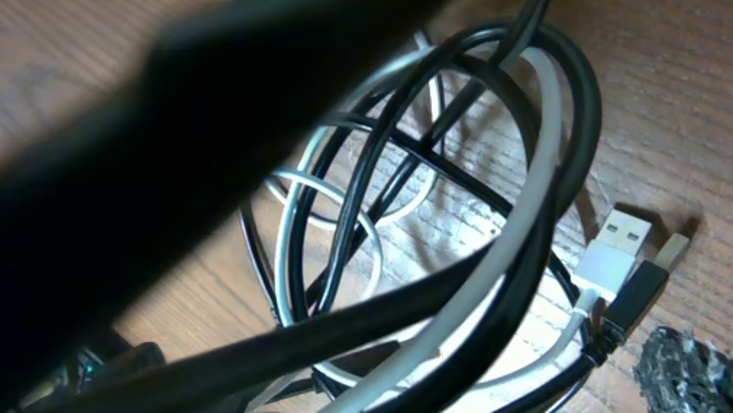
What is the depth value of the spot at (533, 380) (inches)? 6.8 in
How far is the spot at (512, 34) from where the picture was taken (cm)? 12.7 cm
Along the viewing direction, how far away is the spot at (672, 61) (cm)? 11.9 cm
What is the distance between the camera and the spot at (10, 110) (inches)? 13.5 in
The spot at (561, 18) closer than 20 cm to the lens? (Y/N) Y
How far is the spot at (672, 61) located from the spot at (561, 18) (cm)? 3.2 cm
